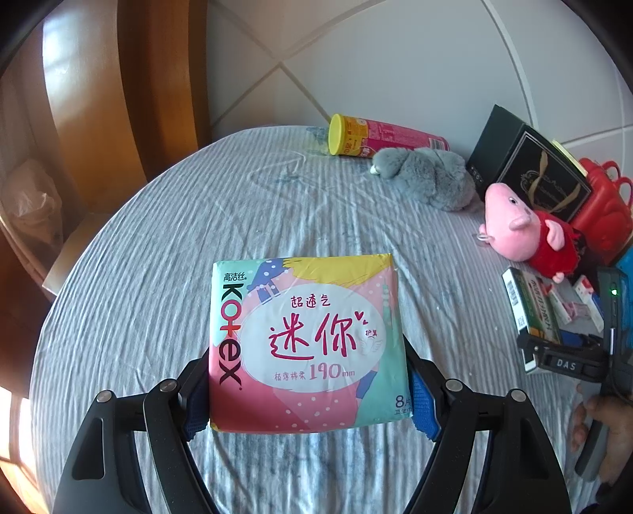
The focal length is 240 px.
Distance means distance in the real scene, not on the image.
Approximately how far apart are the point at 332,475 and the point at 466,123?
1.891ft

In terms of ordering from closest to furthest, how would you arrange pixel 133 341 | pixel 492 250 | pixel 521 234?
pixel 133 341
pixel 521 234
pixel 492 250

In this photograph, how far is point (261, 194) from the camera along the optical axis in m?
0.285

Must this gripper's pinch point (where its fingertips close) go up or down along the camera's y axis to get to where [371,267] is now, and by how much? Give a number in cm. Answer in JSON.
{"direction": "up", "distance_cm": 3.6}

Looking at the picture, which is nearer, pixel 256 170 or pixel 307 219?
pixel 307 219

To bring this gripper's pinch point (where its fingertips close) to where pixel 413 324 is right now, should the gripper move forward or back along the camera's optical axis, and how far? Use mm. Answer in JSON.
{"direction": "forward", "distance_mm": 77}

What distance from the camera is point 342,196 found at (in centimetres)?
30.0

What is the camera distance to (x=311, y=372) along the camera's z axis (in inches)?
3.10

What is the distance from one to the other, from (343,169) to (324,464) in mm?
357

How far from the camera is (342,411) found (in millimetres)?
74

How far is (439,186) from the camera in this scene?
0.286 m

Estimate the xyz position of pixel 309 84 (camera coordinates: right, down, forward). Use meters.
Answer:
(-0.005, -0.350, 0.363)

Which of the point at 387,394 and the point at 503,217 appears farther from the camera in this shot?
the point at 503,217

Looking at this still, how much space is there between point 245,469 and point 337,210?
0.275 meters

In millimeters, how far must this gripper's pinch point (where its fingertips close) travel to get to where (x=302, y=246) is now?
129

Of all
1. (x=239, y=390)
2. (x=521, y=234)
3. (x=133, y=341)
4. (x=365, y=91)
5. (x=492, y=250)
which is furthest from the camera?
(x=365, y=91)

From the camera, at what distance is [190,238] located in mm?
234

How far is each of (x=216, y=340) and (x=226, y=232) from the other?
0.182 meters

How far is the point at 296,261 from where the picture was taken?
9.7 centimetres

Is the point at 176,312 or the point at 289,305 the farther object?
the point at 176,312

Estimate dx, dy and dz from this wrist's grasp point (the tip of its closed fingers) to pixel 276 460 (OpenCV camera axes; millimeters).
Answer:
(-25, 98, 2)

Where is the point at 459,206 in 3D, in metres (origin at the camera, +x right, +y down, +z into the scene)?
(0.216, -0.093, 0.303)

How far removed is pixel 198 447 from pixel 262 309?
0.447 ft

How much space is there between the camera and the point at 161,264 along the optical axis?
0.692ft

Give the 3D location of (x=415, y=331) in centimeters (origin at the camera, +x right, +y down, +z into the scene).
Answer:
(9.4, 5.5, 20.4)

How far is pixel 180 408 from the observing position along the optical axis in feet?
0.206

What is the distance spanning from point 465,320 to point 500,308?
7.2 centimetres
